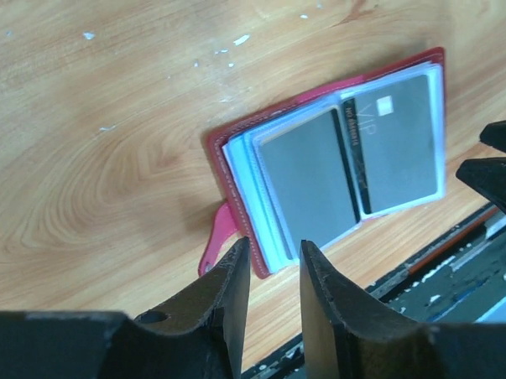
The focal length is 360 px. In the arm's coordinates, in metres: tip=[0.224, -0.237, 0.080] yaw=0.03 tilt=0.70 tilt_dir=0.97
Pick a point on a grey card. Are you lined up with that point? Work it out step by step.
Grey card: pixel (305, 168)
Where the gripper would land if lowered vertically: (220, 196)
Gap right in the image ~ 0.049 m
Gap up in the image ~ 0.015 m
Image right, in the arm's axes = (cos(yaw), sin(yaw)) = (cos(0.03), sin(0.03)) = (1.000, 0.030)
Image up, in the arm's axes = (-sin(yaw), cos(yaw)) = (-0.030, 1.000)
Move = gap right * image right + gap up * image up = 0.049 * (1.000, 0.030) + 0.015 * (-0.030, 1.000) = (0.049, 0.016) m
New position = tip + move = (0.224, -0.237) + (0.049, 0.016) = (0.273, -0.221) m
Length of the move = sqrt(0.049**2 + 0.016**2) = 0.052 m
Lined up (within 0.02 m)? 0.052 >= 0.02, so no
